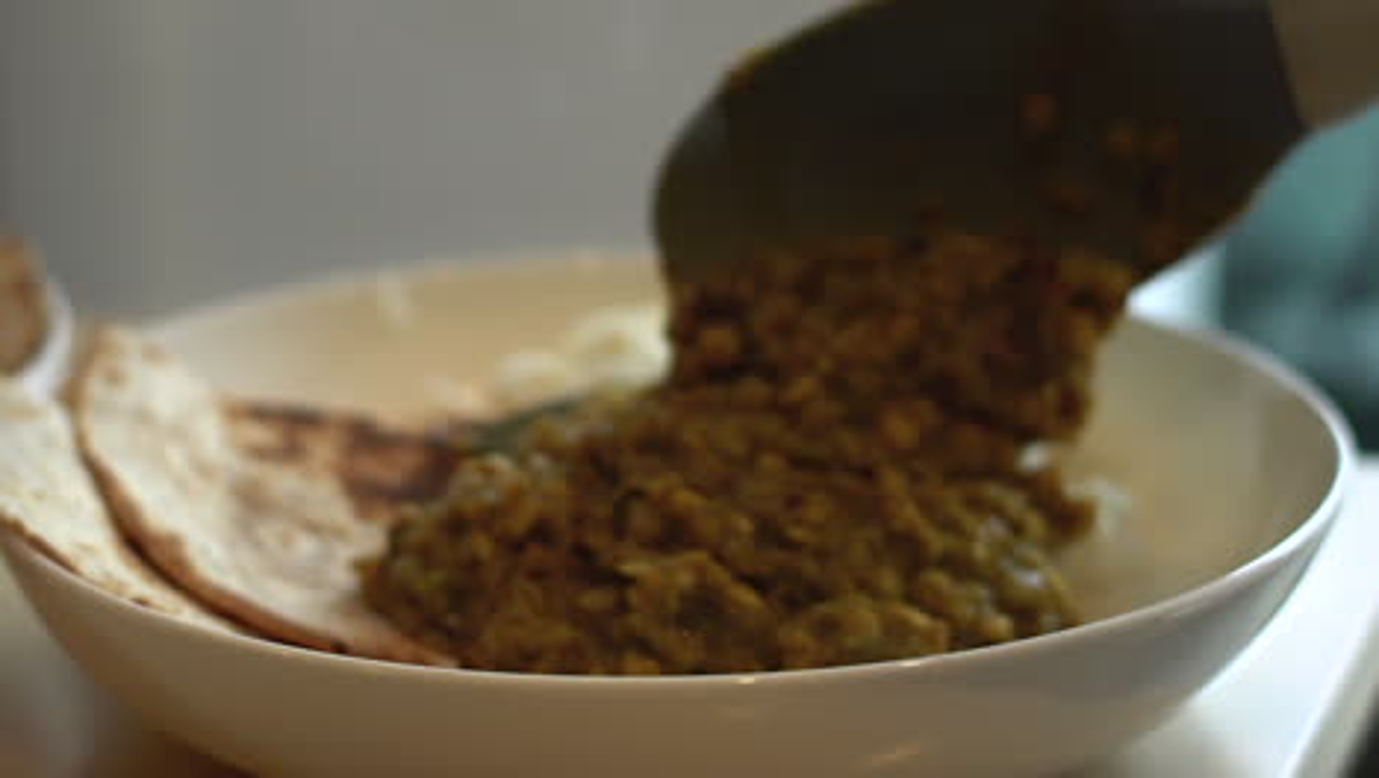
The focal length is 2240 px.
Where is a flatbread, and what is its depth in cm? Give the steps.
Pixel: (251, 496)
Edge pixels: (75, 384), (449, 661)
Size in pixels = √((449 − 75)² + (661 − 384)²) = 465 px
Real size ≈ 7.5 cm
Distance from the camera = focal length × real size ÷ size in pixels = 2240 × 7.5 ÷ 465 = 36.1 cm
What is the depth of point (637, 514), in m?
0.312
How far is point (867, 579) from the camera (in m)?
0.301
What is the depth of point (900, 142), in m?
0.356
